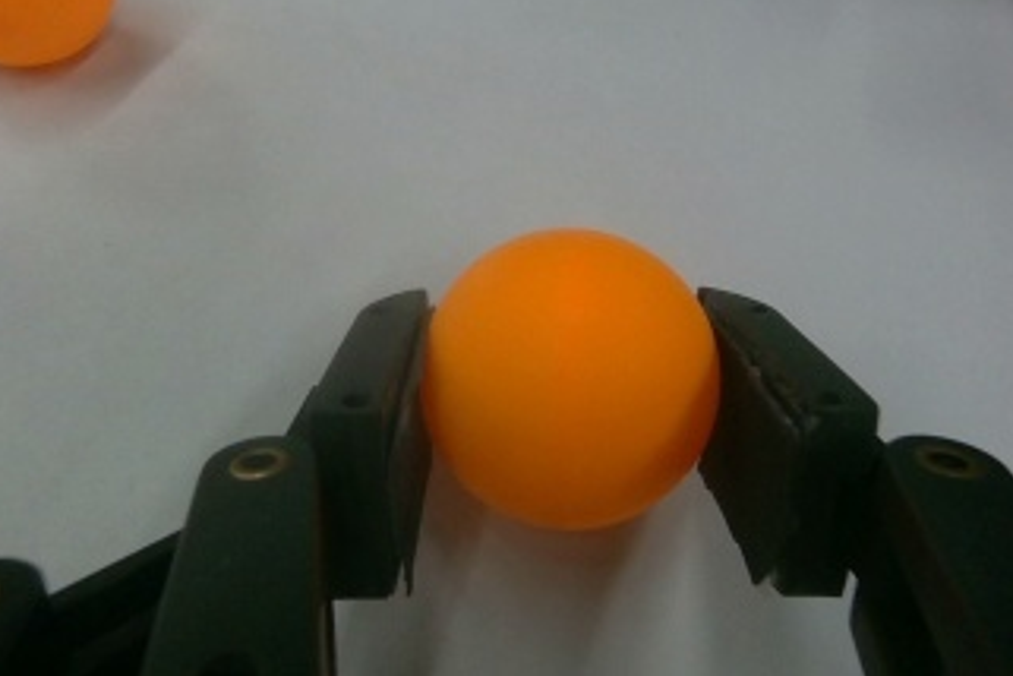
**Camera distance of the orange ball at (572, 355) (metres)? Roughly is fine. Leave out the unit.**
0.07

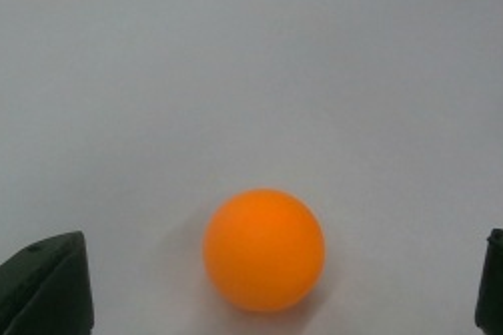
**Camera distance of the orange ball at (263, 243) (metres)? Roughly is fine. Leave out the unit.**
0.13

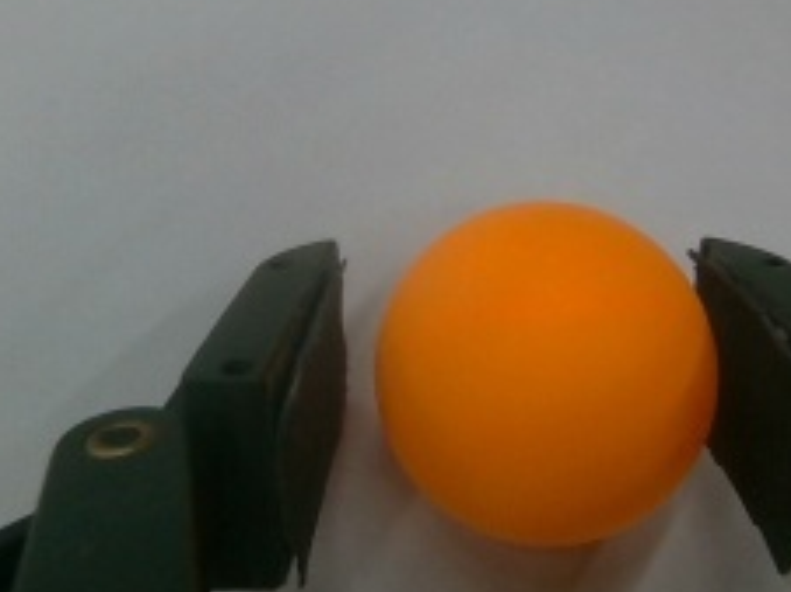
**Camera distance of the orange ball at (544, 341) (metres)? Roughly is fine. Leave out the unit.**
0.07

